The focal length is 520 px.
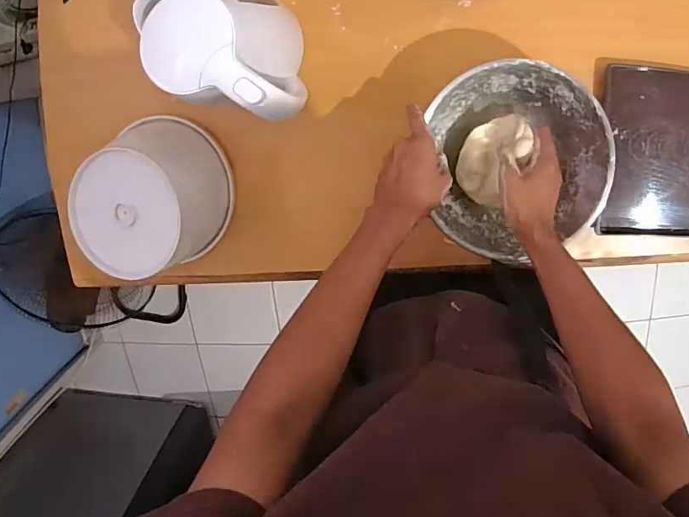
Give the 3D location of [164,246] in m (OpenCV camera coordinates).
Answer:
(-0.220, -0.014, 0.605)

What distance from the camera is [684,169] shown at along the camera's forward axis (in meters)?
0.615

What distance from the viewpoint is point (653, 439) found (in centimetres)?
34.8

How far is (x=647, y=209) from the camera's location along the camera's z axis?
64.8 cm

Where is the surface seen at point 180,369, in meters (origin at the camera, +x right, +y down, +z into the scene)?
(-0.614, 0.409, 1.822)

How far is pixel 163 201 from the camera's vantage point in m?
0.600

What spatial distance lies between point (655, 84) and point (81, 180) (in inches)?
30.31

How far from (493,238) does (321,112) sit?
10.96 inches

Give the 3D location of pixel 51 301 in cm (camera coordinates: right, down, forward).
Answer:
(-84.6, 12.6, 131.0)

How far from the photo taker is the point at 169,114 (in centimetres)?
67.9

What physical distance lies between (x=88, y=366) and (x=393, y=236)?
148.7cm

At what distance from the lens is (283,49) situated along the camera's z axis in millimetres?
616

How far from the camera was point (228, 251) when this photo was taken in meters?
0.729

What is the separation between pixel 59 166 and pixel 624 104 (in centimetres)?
86.2

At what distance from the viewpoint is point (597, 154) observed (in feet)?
1.888

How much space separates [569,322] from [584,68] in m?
0.349

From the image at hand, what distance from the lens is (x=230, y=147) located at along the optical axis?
27.07 inches
